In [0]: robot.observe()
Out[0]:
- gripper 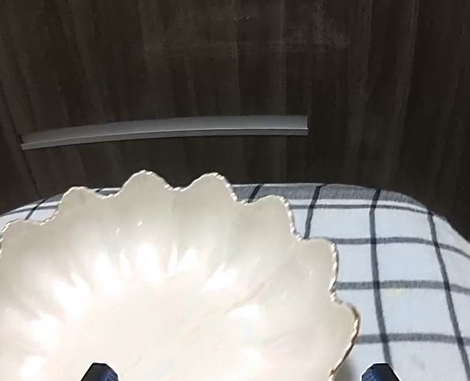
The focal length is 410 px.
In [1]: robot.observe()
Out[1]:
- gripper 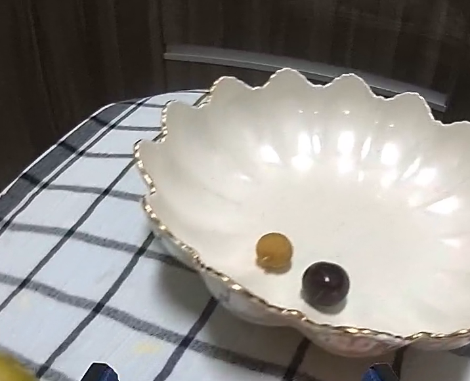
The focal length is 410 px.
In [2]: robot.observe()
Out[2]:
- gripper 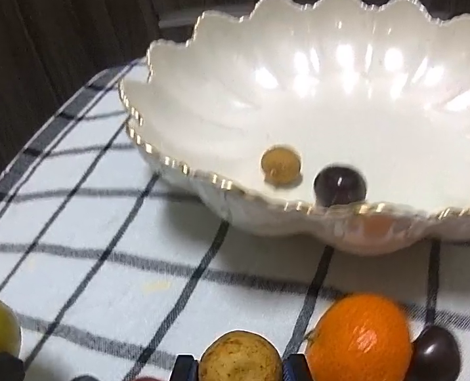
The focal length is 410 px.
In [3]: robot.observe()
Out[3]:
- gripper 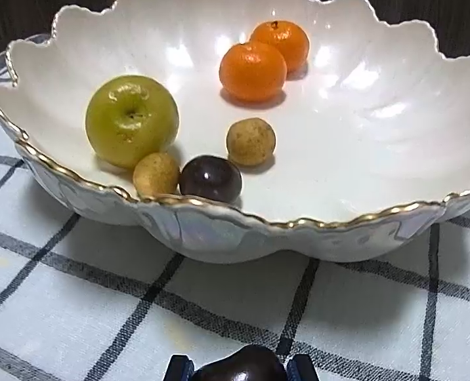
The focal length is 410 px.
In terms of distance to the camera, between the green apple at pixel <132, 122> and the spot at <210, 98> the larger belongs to the spot at <210, 98>.
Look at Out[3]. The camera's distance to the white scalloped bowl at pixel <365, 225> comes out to 11 centimetres.
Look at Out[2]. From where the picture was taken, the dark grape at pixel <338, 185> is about 20 centimetres away.
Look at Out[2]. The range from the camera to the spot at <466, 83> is 27 centimetres.
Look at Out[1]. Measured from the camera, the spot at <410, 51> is 65 centimetres away.
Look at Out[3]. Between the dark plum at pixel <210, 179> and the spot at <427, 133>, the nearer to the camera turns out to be the dark plum at pixel <210, 179>.
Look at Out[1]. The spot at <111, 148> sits 37 centimetres from the camera.
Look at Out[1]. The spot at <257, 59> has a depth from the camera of 77 centimetres.
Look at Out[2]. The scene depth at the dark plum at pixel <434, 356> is 13 centimetres.
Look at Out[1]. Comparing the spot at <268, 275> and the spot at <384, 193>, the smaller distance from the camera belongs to the spot at <268, 275>.
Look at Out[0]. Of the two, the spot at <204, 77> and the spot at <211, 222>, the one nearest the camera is the spot at <211, 222>.
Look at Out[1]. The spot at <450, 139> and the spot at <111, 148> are 31 centimetres apart.
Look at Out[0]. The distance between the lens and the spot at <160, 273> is 33 centimetres.
